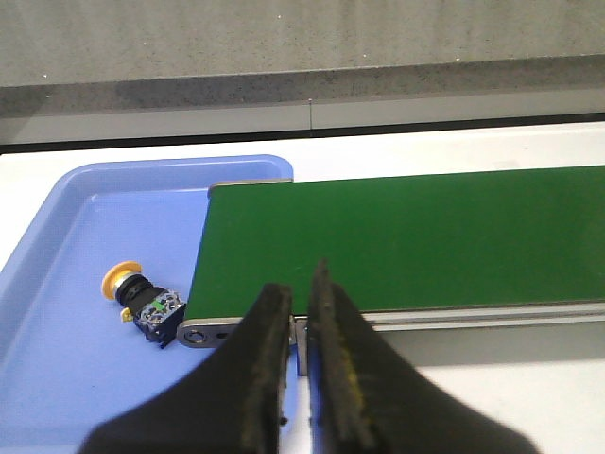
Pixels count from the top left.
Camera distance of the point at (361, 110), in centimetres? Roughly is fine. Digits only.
59

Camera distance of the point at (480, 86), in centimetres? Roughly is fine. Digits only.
56

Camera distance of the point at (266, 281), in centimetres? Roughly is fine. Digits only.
34

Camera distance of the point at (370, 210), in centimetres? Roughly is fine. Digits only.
39

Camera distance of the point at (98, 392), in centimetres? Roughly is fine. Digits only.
35

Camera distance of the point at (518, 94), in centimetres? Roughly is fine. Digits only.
57

